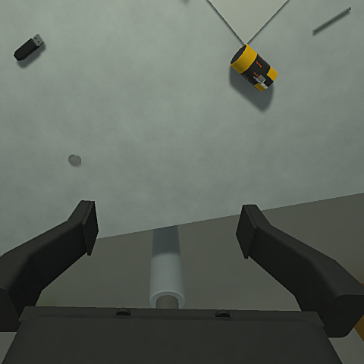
How far does the camera sit from the plug at <28, 48>? Roughly is fine. Say it as you would aloud. Answer: thirty-three centimetres
How far does the camera sit from the surface at <126, 182>? Roughly is fine. Say it as you would aloud. Answer: forty-six centimetres
How far does the camera sit from the coin at <74, 159>? Roughly is fine. Say it as you would aloud. Answer: forty-two centimetres
How far does the camera sit from the battery at <253, 67>? Roughly is fine. Say it as you would aloud. Answer: thirty-five centimetres
